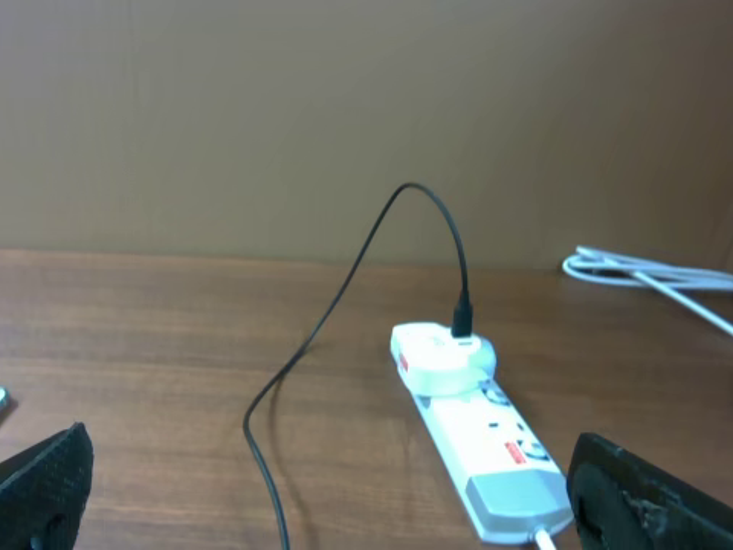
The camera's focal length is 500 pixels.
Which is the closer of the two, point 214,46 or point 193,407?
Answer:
point 193,407
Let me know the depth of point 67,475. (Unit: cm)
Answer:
approximately 8 centimetres
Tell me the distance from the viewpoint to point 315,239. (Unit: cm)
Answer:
approximately 64 centimetres
